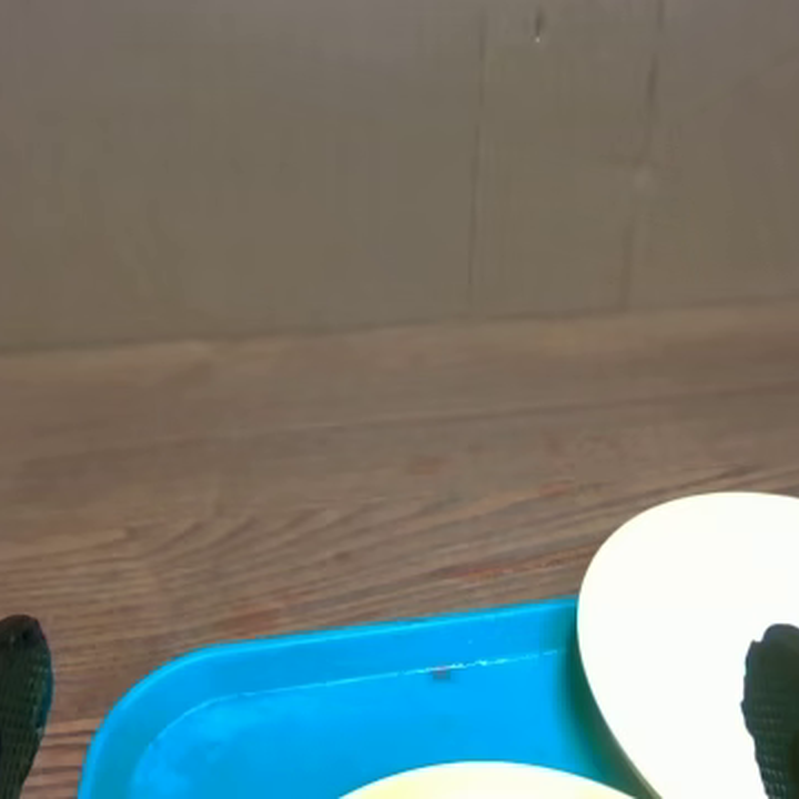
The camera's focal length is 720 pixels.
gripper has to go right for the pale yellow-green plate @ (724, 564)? Yes.
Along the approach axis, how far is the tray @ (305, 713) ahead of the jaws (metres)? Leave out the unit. 0.129
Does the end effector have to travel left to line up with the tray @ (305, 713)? Yes.
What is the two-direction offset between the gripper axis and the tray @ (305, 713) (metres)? left by 0.037, then down by 0.163
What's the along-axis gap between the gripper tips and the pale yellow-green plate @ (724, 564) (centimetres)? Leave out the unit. 18.9
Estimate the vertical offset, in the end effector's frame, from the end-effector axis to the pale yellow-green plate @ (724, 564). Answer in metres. down by 0.137
